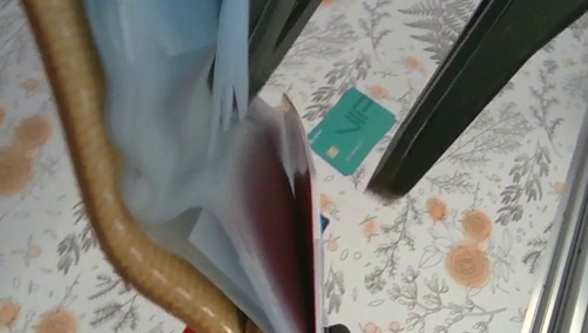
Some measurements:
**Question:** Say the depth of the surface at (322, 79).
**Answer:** 511 millimeters, roughly.

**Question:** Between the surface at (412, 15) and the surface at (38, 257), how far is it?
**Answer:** About 445 millimeters, straight-line.

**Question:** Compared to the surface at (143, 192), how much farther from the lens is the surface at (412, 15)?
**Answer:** I'd say 495 millimeters.

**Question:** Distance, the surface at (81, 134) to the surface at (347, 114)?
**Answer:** Estimated: 436 millimeters.

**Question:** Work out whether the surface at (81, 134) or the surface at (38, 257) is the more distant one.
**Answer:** It would be the surface at (38, 257).

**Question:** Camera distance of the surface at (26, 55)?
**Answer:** Roughly 473 millimeters.

